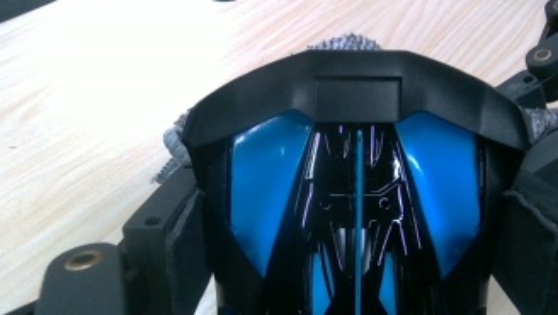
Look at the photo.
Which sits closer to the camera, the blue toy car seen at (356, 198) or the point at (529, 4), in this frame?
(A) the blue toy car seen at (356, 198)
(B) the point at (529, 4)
(A)
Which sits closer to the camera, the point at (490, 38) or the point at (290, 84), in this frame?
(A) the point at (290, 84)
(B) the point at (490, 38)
(A)
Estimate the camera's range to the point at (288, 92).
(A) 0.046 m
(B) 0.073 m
(B)
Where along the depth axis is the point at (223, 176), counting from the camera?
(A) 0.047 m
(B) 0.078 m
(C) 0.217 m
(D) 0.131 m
(B)
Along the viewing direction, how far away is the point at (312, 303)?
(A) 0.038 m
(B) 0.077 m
(B)
